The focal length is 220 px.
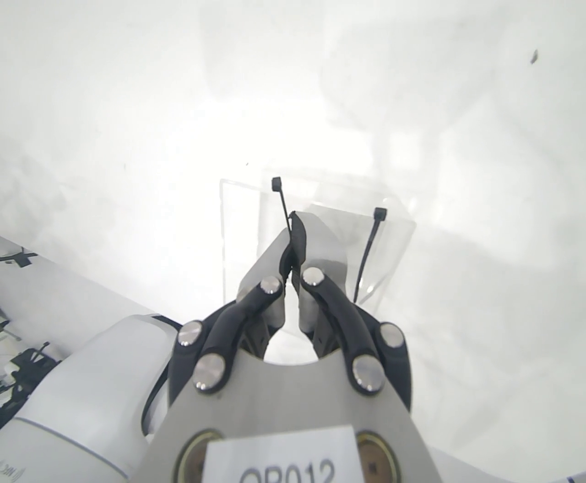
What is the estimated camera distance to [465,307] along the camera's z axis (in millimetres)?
131

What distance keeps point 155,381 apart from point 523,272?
0.54 meters

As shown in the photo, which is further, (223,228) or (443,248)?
(223,228)

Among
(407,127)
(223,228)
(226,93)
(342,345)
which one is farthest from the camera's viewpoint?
(223,228)

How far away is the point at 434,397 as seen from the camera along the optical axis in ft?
0.55

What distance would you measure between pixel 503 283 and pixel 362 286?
0.08m

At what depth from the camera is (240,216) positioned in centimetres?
15.7

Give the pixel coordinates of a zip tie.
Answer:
(276, 185)

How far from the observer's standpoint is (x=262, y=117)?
4.88 inches

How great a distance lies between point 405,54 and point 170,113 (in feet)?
0.47

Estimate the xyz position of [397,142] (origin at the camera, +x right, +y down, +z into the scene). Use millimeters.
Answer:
(52, -45, 108)

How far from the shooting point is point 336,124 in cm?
11.3

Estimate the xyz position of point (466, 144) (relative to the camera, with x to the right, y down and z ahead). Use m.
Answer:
(0.081, -0.041, 0.100)

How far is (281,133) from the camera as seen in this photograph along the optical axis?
124 millimetres

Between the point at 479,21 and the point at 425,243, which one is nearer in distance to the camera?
the point at 479,21

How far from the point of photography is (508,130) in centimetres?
9.3

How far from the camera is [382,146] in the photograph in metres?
0.11

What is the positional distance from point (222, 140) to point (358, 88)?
8.7cm
